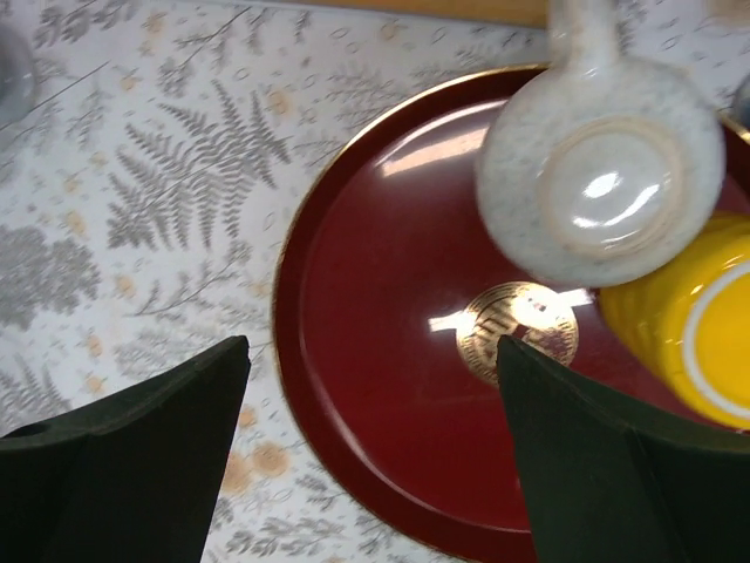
If the white speckled mug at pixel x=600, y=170 slid a bit rightward in the camera's view, would the room between it and the gripper become smaller or larger?
larger
Pushed sideways the short way to the frame's border, which border does the white speckled mug hit, left or right?
right
